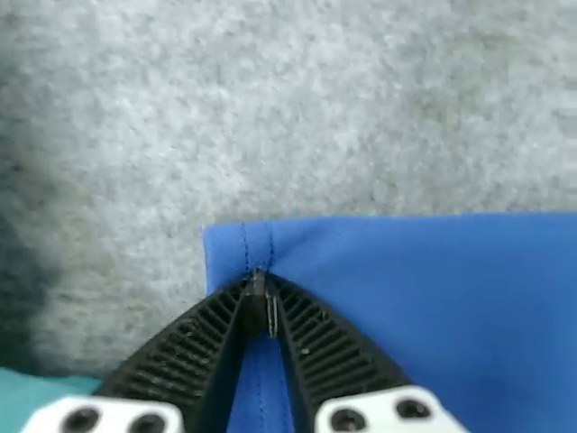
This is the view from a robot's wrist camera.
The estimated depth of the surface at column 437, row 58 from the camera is twelve centimetres.
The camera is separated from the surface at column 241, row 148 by twelve centimetres.
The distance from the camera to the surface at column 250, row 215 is twelve centimetres.
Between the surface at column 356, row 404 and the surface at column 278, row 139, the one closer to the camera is the surface at column 356, row 404.
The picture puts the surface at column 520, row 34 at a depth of thirteen centimetres.
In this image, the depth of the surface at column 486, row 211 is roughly thirteen centimetres.
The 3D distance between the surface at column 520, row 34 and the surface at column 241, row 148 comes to nine centimetres.
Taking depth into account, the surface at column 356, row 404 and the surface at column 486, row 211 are eight centimetres apart.
